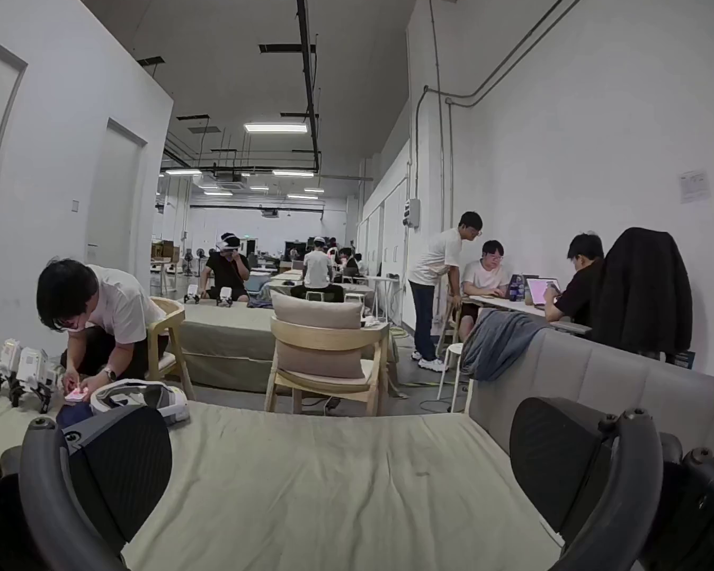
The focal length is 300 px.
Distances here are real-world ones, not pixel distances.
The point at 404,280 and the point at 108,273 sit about 4.0 metres from each other.
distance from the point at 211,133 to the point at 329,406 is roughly 9.2 metres
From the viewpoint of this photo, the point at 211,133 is 7.8 metres away.
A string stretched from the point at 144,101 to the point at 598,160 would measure 4.5 metres.
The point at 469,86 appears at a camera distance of 3.4 metres.
